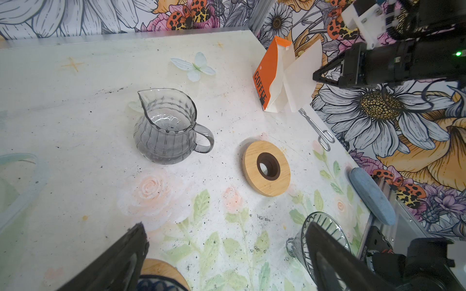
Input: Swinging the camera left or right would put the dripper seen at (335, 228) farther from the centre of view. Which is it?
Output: Left.
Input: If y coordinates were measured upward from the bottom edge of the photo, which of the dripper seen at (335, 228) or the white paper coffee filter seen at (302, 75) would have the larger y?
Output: The white paper coffee filter.
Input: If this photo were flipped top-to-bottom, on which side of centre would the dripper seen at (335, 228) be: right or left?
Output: Right.
